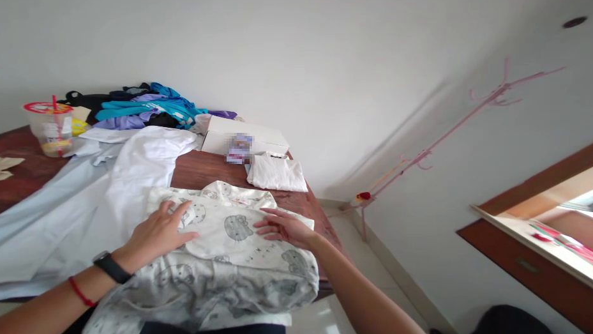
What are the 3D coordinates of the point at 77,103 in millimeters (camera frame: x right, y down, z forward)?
(-853, -324, 571)

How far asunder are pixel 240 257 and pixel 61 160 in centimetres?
57.0

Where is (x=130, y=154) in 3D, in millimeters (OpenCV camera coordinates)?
(-489, -44, 490)

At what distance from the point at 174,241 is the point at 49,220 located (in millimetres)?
249

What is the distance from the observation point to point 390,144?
1537 mm

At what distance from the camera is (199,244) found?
1.340 feet

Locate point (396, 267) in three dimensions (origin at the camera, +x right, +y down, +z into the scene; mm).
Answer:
(649, 896, 1684)

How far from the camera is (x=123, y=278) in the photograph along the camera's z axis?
0.261m

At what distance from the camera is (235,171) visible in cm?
70.5

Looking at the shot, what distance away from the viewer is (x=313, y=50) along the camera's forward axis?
1023 mm

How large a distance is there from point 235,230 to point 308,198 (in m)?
0.336

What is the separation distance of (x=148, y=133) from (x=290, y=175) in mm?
544

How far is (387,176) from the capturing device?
1660mm

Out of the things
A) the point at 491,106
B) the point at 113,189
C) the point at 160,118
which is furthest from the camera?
the point at 491,106

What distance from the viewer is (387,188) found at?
66.00 inches

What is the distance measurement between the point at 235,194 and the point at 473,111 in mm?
1391

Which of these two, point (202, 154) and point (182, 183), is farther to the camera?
point (202, 154)

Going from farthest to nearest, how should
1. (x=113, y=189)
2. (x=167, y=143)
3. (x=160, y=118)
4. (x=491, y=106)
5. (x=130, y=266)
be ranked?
(x=491, y=106) → (x=160, y=118) → (x=167, y=143) → (x=113, y=189) → (x=130, y=266)

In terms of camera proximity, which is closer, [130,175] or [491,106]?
[130,175]

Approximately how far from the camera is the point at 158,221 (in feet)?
1.134

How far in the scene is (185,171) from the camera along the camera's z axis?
58.2cm

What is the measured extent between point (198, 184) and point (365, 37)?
121.9cm

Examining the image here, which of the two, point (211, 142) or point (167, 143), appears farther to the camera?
point (211, 142)
